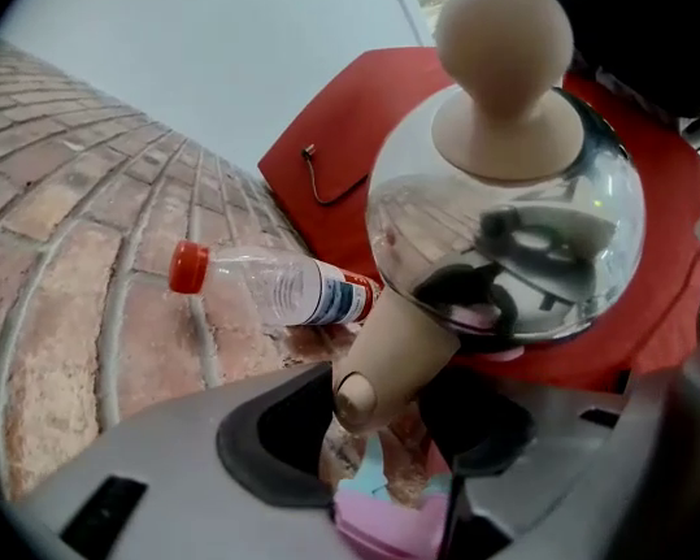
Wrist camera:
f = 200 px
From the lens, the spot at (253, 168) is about 677 mm away.
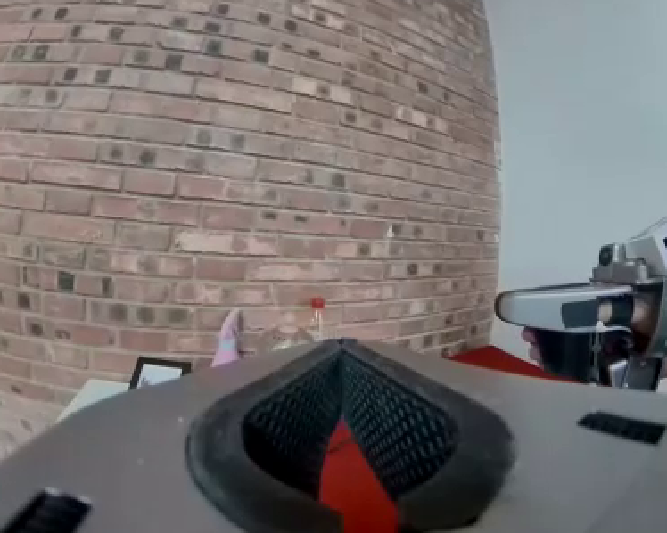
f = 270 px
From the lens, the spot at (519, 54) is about 721 mm away.
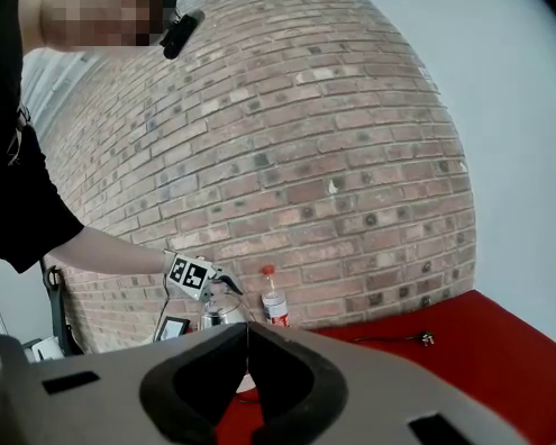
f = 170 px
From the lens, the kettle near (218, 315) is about 303 mm away.
